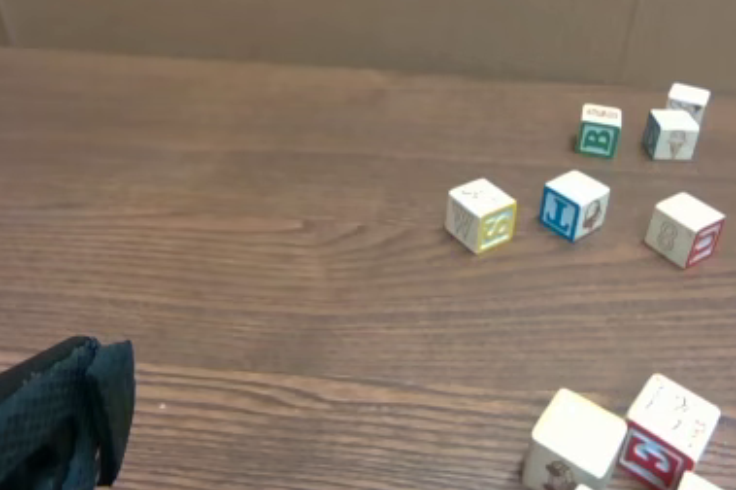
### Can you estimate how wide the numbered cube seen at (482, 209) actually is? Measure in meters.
To grasp the numbered cube seen at (482, 209), the gripper must open about 0.045 meters.

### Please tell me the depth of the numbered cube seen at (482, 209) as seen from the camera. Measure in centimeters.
The depth of the numbered cube seen at (482, 209) is 37.5 centimeters.

